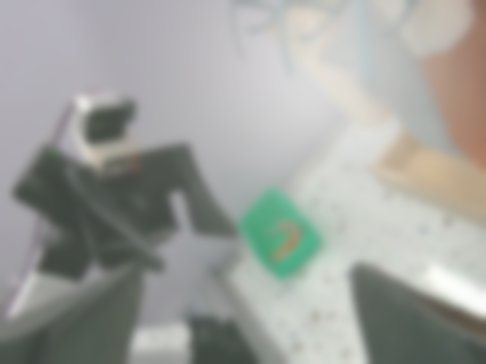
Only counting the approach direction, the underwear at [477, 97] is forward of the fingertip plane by 23 cm.
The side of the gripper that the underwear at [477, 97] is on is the right.
